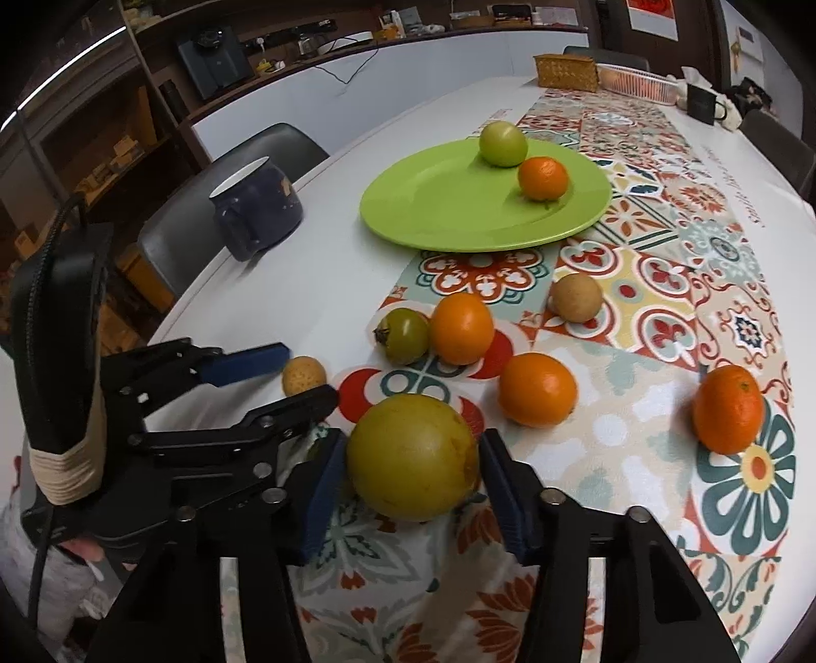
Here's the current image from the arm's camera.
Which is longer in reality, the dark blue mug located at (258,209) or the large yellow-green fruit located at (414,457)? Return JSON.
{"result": "dark blue mug"}
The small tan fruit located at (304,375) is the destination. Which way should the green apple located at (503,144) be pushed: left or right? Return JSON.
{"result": "left"}
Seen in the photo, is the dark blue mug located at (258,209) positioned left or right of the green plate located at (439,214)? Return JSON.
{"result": "left"}
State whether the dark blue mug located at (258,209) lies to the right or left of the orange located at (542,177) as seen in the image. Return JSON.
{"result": "left"}
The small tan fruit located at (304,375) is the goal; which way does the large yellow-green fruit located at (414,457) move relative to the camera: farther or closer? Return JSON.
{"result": "farther"}
